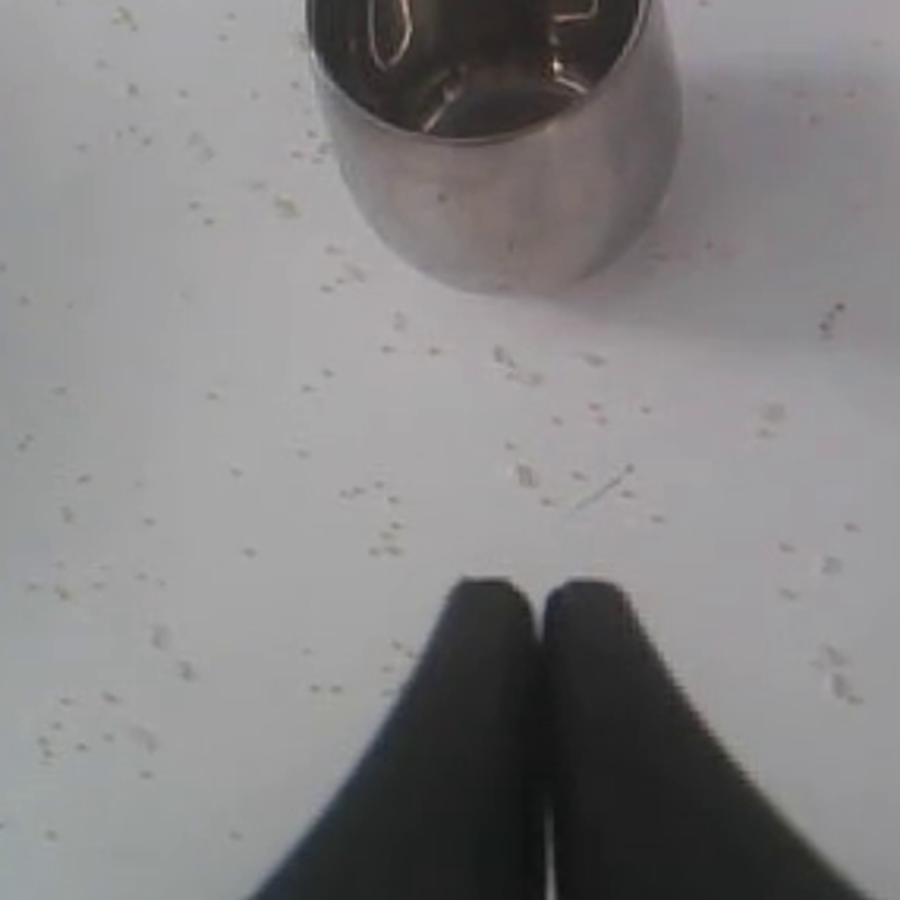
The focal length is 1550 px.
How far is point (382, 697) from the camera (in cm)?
32.1
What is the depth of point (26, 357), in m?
0.365
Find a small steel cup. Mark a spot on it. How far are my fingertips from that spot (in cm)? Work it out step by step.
Where the fingertips would meet: at (529, 758), depth ≈ 12.0 cm
Small steel cup: at (489, 29), depth ≈ 35.5 cm
Ahead = object depth - fingertip depth = 35.5 - 12.0 = 23.5 cm
Right of the fingertips ≈ -0.6 cm
Down from the fingertips ≈ -10.1 cm
Straight-line distance = √(ahead² + right² + down²) = √(23.5² + (-0.6)² + (-10.1)²) = 25.6 cm
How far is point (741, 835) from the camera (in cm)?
8.2
